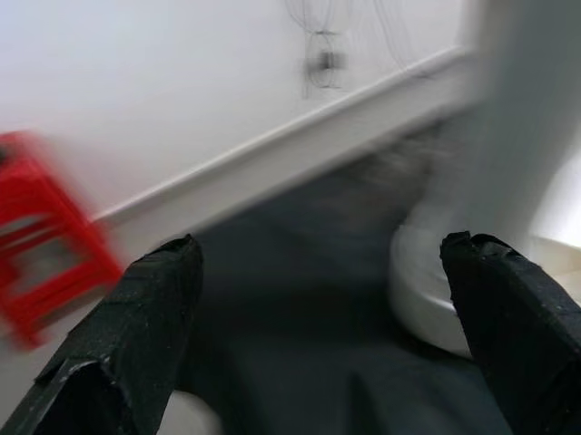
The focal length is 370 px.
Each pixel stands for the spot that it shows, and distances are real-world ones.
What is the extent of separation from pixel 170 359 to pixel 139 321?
1.5 cm

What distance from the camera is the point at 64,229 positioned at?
0.915 metres

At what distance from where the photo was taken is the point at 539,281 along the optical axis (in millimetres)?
71

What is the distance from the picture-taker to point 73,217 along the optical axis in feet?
3.030

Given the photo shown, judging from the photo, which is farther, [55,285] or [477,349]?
[55,285]

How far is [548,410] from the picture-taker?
0.219 ft

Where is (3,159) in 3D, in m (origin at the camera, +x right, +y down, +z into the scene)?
(-0.694, -0.129, 0.880)

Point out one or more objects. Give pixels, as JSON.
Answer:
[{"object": "red stool", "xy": [41, 236]}]

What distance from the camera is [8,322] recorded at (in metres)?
0.892

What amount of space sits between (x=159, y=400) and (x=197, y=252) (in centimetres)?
4.0

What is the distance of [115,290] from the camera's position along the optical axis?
7.2cm

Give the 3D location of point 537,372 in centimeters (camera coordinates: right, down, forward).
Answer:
(4.5, 2.9, 6.6)

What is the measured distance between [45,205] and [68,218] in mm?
59

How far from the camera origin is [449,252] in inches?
3.77

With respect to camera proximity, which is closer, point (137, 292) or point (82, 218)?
point (137, 292)

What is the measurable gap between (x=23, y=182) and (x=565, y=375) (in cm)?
105.4

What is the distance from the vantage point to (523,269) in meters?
0.075

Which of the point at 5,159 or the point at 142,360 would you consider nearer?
the point at 142,360
